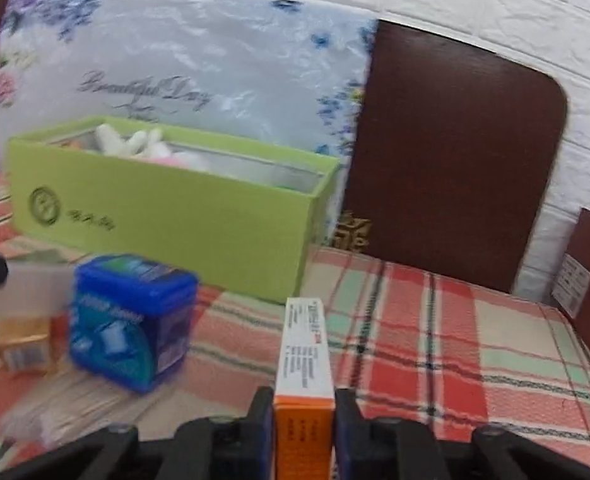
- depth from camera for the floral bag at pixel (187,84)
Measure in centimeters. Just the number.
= 48.2
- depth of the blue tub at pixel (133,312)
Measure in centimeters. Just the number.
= 21.2
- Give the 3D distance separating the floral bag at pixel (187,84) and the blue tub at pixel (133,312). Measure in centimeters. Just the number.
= 34.1
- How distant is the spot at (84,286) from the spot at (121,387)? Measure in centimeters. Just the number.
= 5.7
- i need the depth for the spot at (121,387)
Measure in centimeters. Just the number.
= 22.6
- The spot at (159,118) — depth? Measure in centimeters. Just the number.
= 49.9
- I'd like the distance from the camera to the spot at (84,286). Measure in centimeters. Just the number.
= 21.7
